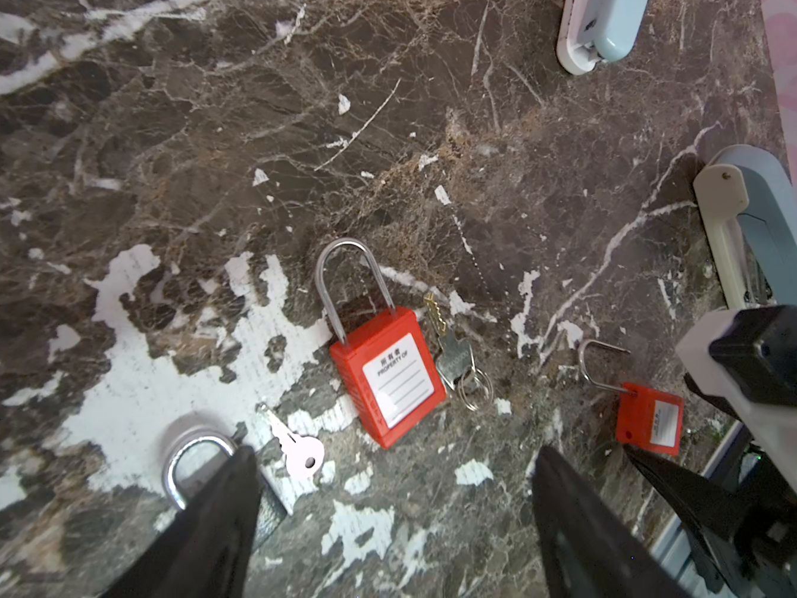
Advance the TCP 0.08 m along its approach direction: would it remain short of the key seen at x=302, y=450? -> No.
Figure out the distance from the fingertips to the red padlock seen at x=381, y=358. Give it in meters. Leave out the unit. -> 0.082
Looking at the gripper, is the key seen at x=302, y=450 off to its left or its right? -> left
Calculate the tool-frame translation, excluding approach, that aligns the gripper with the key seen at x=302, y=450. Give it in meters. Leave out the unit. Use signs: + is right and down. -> -0.038, 0.070
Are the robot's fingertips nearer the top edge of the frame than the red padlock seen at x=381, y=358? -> No.
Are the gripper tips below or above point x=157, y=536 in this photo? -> Above.
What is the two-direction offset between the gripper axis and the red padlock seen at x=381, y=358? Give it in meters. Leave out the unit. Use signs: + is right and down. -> -0.003, 0.034
